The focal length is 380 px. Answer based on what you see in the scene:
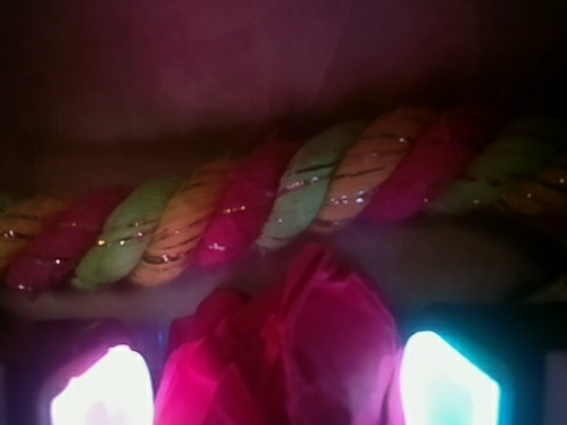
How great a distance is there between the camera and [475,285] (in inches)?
3.08

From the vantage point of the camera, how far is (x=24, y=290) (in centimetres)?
5.8

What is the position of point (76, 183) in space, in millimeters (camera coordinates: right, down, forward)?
(-38, -5, 66)

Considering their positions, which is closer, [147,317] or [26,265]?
[26,265]

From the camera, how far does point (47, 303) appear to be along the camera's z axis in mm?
69

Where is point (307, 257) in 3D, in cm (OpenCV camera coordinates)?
(0.5, 0.9, 7.7)

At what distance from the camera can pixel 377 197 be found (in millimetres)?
60

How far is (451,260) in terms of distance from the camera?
0.077 meters

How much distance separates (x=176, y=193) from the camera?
5.9cm

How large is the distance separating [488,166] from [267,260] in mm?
43

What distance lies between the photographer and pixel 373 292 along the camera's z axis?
7.8 cm

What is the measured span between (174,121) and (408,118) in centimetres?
3.8

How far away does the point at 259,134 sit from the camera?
0.211 feet

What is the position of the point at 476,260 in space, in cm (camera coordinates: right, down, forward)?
(3.9, 1.0, 7.7)

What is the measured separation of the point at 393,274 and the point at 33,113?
0.075 meters

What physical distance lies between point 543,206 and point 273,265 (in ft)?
0.157

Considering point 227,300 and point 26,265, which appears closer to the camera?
point 26,265

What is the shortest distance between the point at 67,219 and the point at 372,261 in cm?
5.8

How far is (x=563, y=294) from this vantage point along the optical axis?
0.224 ft
